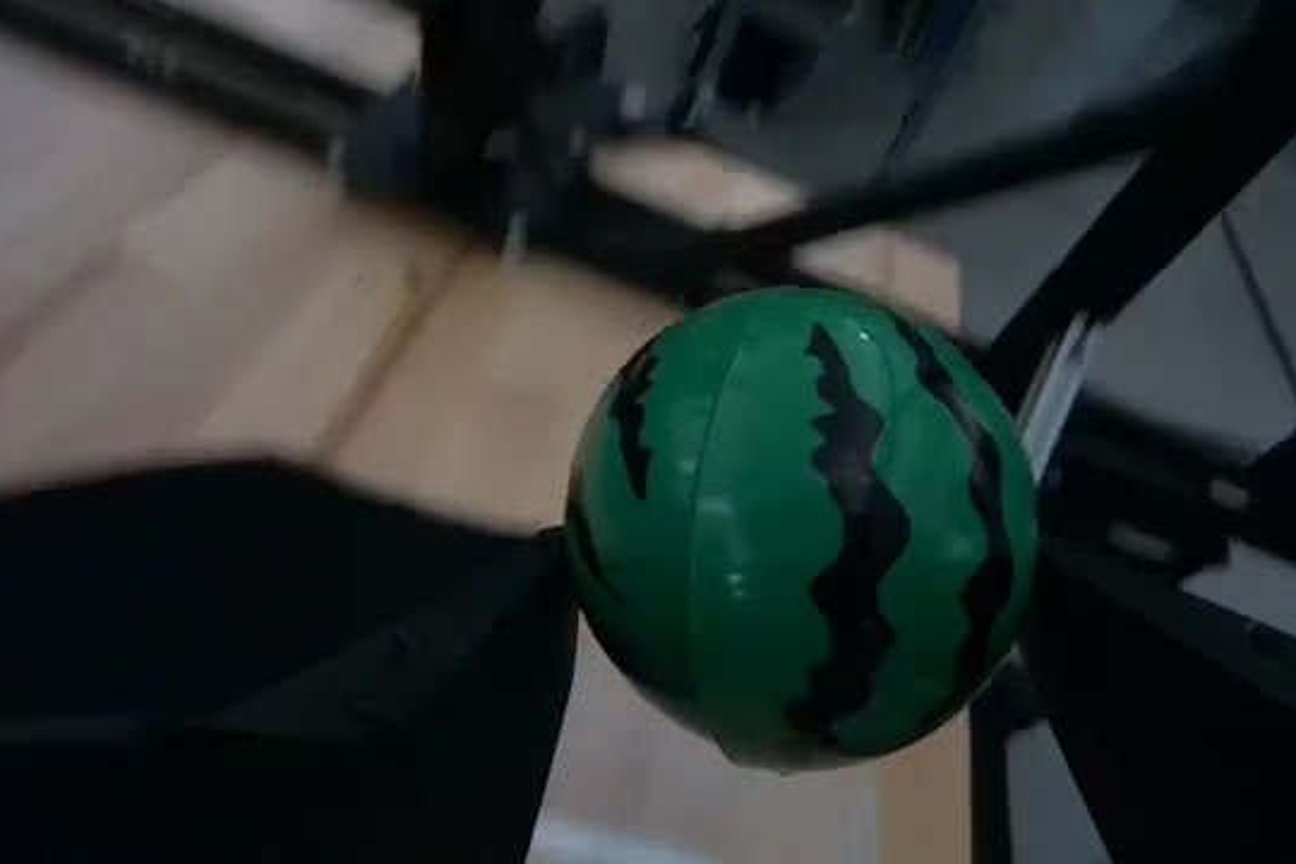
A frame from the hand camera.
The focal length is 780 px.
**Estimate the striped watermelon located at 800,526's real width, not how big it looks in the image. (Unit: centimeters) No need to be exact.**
Around 6 cm

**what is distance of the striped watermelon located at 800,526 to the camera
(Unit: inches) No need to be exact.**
Around 3 in

